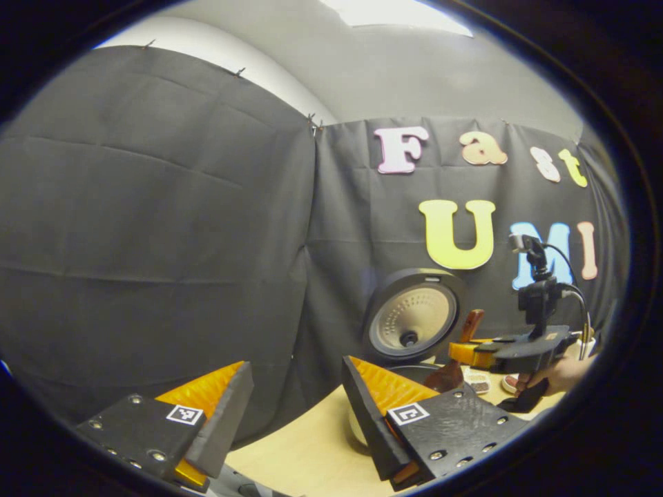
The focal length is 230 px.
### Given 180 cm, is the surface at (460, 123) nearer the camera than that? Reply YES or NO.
YES.

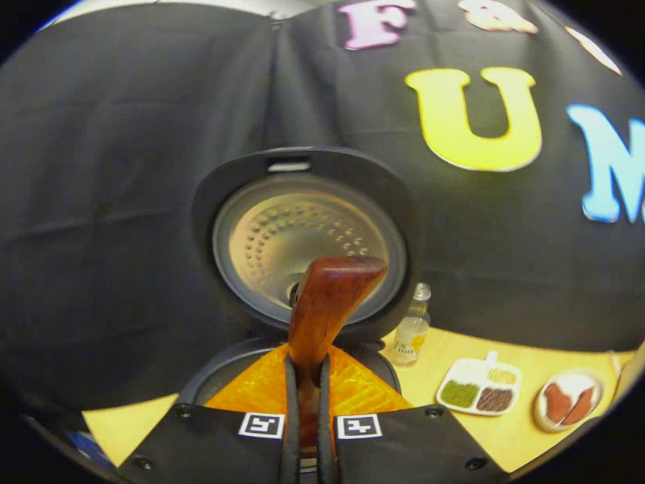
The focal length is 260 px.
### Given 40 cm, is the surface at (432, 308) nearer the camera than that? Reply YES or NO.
NO.

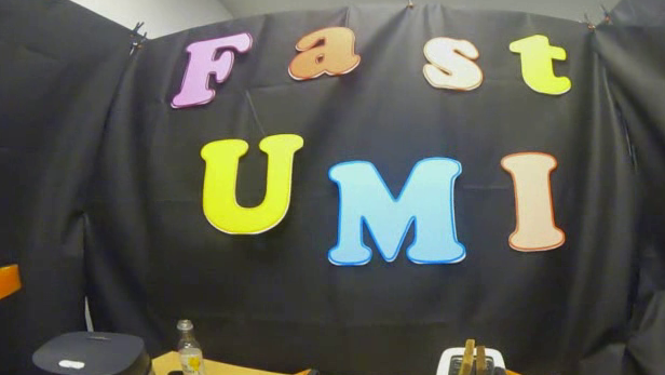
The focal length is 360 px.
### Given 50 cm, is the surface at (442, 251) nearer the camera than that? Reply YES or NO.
NO.

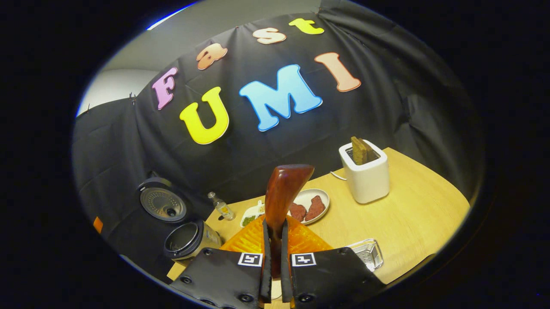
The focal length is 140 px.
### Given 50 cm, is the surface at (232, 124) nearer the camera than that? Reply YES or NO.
NO.

